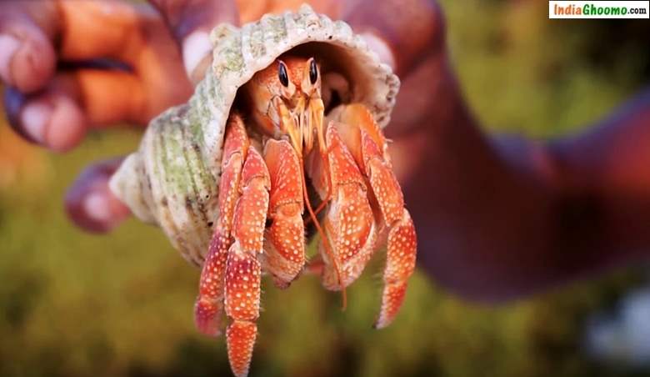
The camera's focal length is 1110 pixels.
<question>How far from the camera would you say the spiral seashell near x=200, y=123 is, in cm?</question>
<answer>25.1 cm.</answer>
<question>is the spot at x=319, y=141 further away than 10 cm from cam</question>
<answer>Yes.</answer>
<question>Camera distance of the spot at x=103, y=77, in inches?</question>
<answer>12.5 in.</answer>
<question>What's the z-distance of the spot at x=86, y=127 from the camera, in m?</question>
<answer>0.324 m.</answer>
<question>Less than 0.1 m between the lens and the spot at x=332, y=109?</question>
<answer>No.</answer>
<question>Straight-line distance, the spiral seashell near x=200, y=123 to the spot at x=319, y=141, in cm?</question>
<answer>2.7 cm.</answer>
